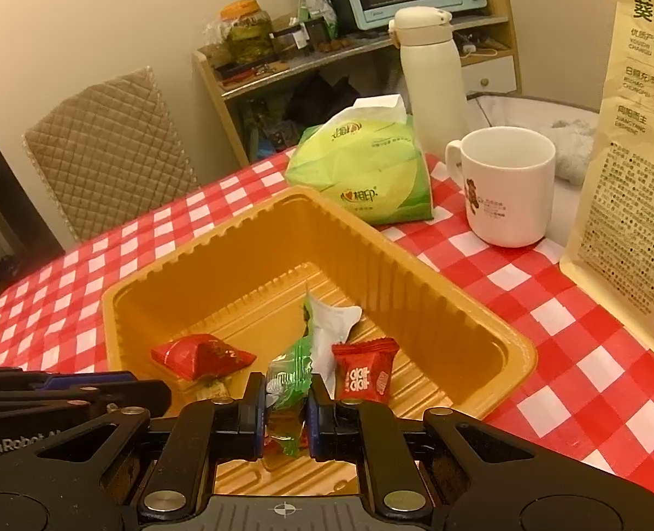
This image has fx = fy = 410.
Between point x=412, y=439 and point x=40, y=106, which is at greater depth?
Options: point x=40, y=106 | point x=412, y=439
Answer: point x=40, y=106
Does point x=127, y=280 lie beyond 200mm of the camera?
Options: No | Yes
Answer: Yes
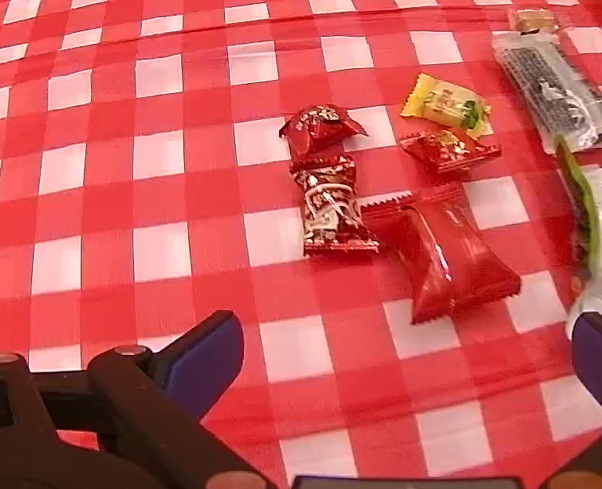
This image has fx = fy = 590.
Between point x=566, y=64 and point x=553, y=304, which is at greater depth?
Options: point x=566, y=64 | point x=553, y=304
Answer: point x=566, y=64
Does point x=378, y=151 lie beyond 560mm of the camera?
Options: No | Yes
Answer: No
